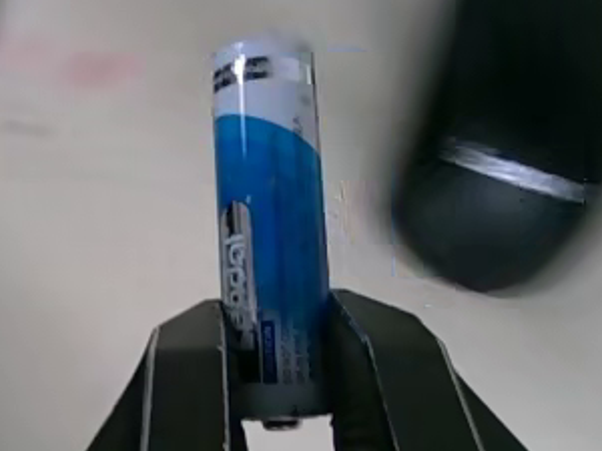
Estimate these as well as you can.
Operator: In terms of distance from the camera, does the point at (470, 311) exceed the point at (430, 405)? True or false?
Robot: True.
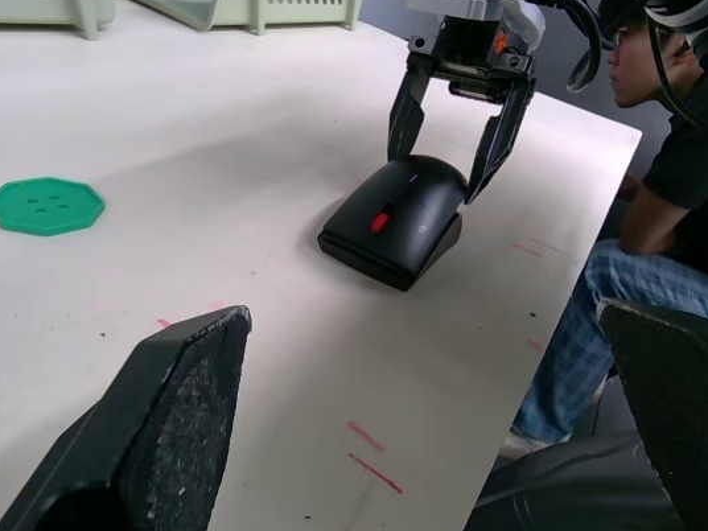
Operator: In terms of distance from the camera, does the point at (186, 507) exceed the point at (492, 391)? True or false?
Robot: False.
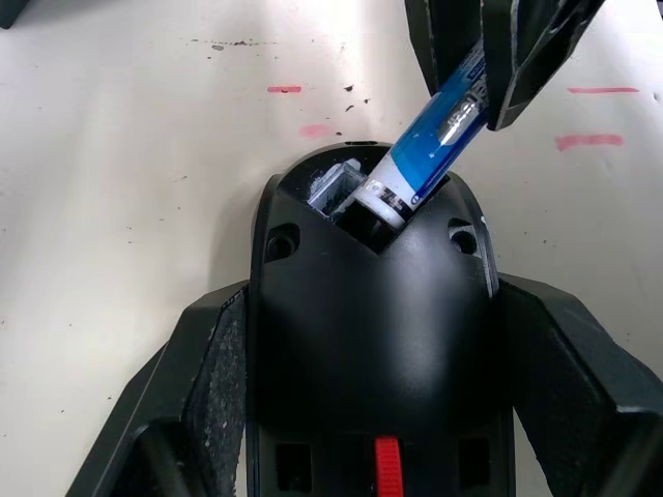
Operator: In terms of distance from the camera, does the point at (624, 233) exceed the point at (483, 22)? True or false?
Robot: True.
